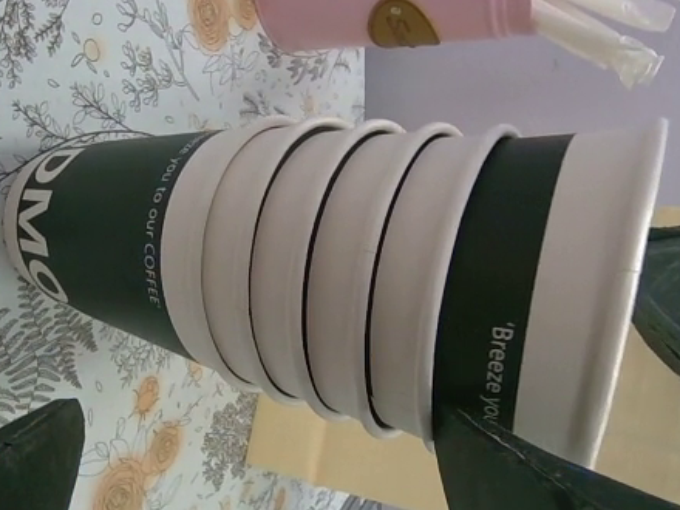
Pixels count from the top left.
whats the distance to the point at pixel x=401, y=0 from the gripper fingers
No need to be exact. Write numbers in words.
two hundred eighty-one millimetres
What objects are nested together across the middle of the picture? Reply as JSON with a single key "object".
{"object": "paper cups"}
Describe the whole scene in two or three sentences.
A stack of white and dark green paper coffee cups extends sideways across the view, resting over a surface with a floral pattern. A pink container with a gold emblem is at the top, with white-wrapped sticks or straws beside it. Dark gripper fingers show at the lower edge, and there is a tan surface on the right.
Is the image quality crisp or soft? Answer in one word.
Soft
